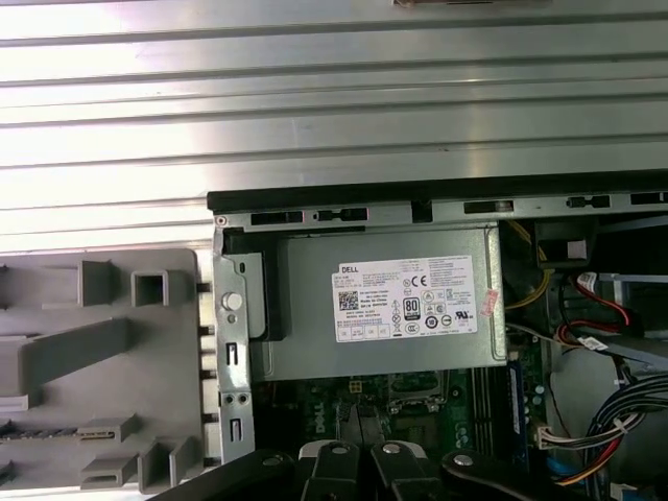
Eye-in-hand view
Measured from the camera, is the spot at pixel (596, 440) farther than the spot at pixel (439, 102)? no
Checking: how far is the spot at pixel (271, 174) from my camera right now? approximately 38.7cm
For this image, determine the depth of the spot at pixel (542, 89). approximately 39.4cm
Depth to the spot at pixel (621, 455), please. approximately 37.4cm
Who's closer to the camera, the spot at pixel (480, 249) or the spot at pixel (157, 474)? the spot at pixel (480, 249)
